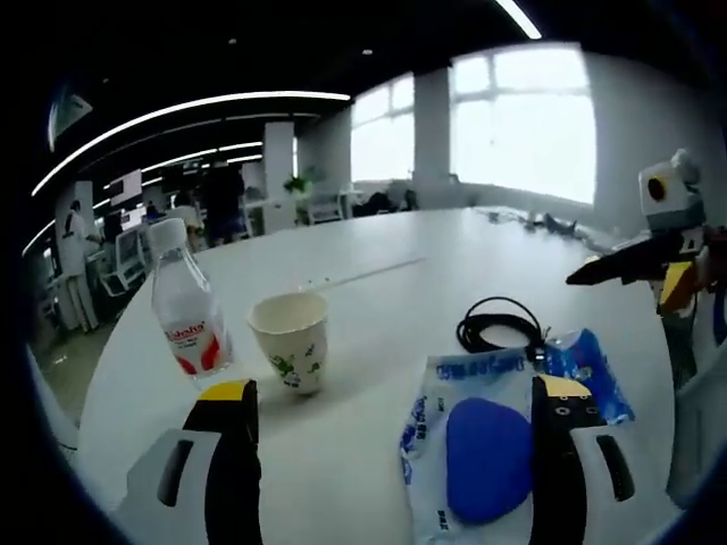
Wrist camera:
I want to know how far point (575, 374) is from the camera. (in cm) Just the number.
18.4
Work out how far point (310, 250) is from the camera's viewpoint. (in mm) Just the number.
642
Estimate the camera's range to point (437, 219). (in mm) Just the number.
1045
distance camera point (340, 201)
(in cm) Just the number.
318.7
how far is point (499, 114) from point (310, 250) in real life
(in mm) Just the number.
2530
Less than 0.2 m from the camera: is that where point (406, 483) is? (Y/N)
Y
